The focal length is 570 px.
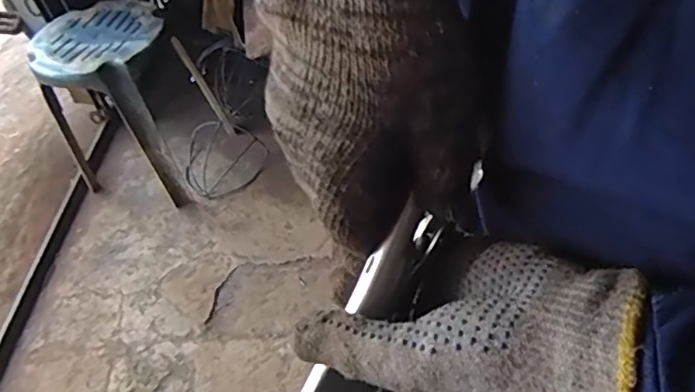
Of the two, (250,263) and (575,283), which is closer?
(575,283)

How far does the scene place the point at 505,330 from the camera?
0.220 meters

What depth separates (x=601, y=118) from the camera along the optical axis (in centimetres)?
20.5

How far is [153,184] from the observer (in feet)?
5.433

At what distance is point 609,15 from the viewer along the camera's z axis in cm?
18.4

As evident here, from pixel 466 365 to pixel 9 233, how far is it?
5.486 feet

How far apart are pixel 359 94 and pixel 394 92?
1.3 cm

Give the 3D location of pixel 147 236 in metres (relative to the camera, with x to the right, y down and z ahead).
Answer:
(-0.511, 0.101, 1.522)

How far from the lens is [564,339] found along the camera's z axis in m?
0.215

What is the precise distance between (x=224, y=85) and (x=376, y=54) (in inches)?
63.83

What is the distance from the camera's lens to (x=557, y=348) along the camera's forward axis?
0.705 ft

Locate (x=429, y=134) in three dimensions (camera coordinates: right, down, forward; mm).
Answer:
(34, -25, 232)

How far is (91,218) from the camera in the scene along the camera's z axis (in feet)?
5.164

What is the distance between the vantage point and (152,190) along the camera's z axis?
165.0 cm

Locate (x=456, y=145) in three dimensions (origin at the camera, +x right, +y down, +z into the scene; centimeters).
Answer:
(4.6, -2.1, 23.6)

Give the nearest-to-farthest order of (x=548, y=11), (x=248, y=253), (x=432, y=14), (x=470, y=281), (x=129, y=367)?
(x=548, y=11), (x=432, y=14), (x=470, y=281), (x=129, y=367), (x=248, y=253)

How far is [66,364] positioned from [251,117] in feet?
2.707

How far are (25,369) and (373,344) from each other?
1343 millimetres

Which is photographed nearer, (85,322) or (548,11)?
(548,11)

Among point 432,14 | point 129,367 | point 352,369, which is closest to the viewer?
point 432,14

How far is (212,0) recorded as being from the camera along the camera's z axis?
1586 millimetres

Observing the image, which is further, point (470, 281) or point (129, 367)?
point (129, 367)

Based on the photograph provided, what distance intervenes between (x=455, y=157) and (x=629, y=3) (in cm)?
8.9
